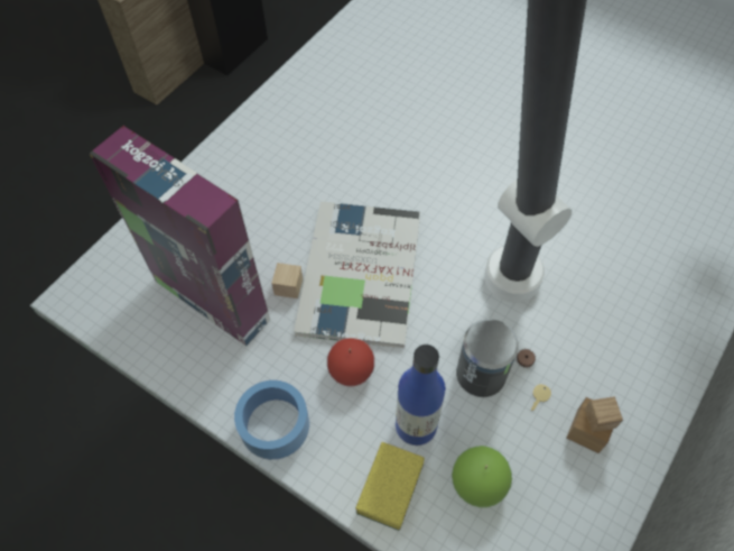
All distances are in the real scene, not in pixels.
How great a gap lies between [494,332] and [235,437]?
1.270 feet

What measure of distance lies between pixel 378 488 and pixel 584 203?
1.967 ft

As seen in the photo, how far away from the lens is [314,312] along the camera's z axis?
108.9 centimetres

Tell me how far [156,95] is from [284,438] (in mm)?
1489

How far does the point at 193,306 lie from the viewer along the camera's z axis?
1.102m

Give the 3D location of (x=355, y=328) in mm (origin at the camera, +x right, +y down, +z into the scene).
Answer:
(-17, 79, 1074)

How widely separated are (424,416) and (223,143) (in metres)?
0.653

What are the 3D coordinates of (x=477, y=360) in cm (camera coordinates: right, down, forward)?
(14.6, 11.2, 94.1)

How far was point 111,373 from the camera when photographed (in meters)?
1.715

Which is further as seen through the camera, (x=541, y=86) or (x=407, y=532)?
(x=407, y=532)

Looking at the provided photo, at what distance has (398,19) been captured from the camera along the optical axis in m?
1.451

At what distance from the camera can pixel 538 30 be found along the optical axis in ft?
2.140

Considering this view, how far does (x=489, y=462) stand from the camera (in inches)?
35.74

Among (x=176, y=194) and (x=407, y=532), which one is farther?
(x=407, y=532)

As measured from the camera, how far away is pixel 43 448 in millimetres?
1622

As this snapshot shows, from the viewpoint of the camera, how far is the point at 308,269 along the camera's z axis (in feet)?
3.702

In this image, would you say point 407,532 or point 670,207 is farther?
point 670,207
